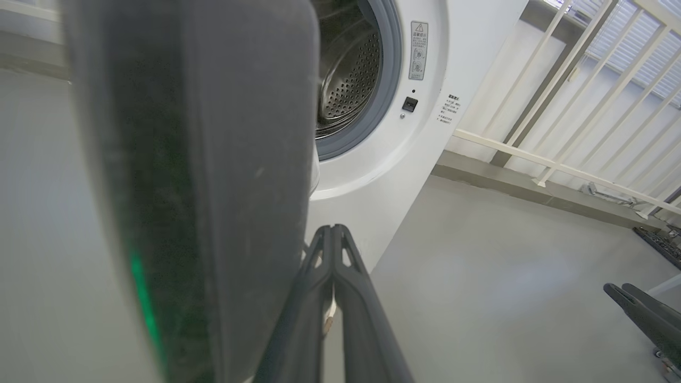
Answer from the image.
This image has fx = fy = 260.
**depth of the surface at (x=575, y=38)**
About 109.9 cm.

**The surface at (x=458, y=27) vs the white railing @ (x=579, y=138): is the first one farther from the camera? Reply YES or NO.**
NO.

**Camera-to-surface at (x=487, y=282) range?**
About 81.1 cm.

